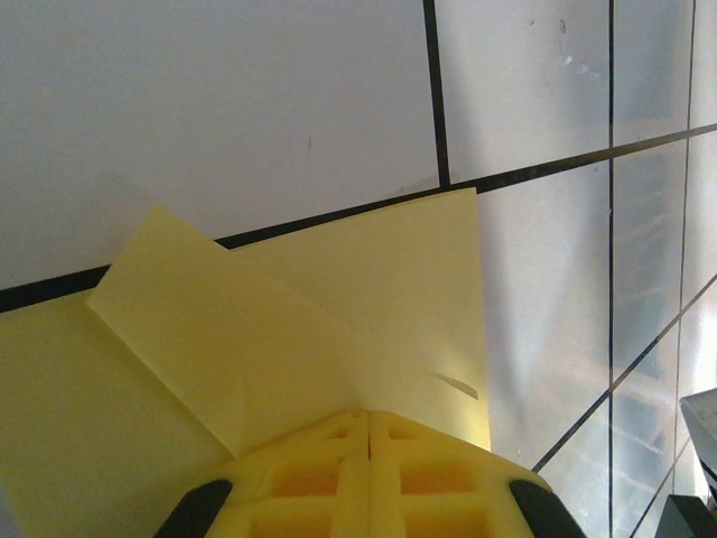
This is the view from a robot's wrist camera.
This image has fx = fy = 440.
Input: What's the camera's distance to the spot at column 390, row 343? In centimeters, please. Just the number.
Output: 9.7
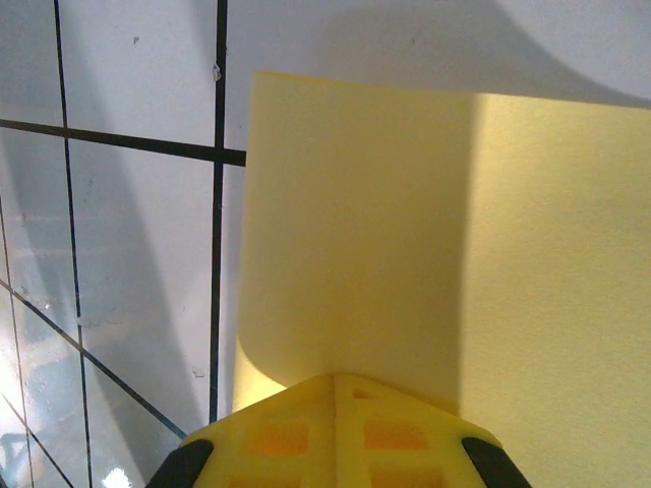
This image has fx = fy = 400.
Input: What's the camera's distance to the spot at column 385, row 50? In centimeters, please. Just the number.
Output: 7.5
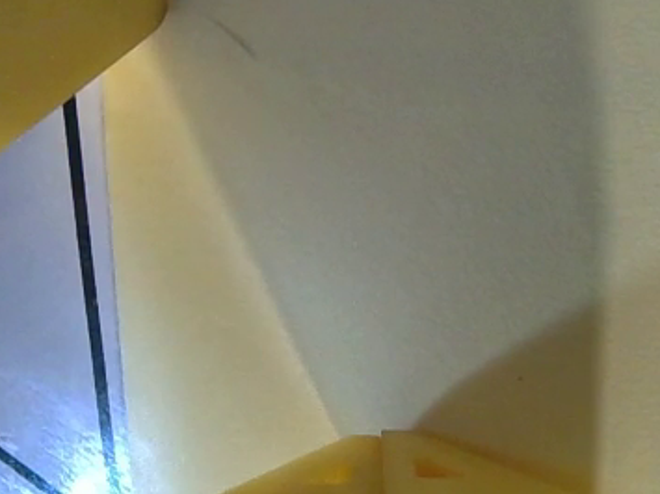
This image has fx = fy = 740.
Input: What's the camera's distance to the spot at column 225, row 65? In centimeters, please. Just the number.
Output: 9.4
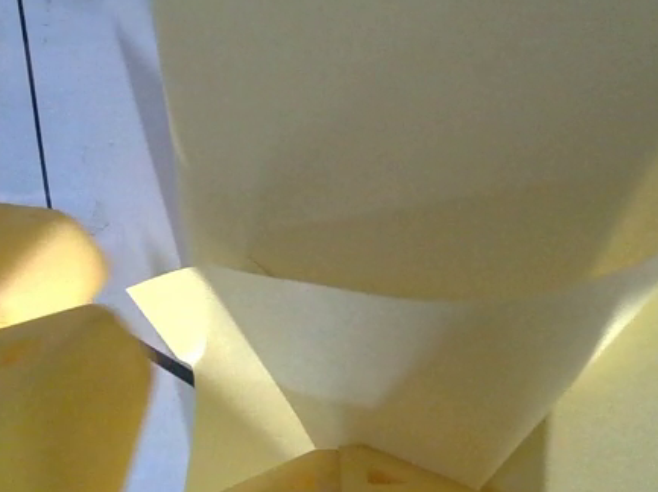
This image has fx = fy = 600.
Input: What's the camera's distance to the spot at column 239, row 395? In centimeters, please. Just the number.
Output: 11.0
